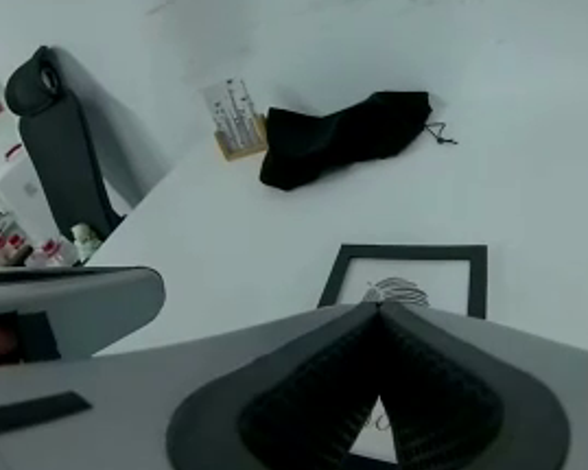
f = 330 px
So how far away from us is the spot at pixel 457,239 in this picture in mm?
319 millimetres
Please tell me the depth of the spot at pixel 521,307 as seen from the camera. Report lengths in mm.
245 millimetres
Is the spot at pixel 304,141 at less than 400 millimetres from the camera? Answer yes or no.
No
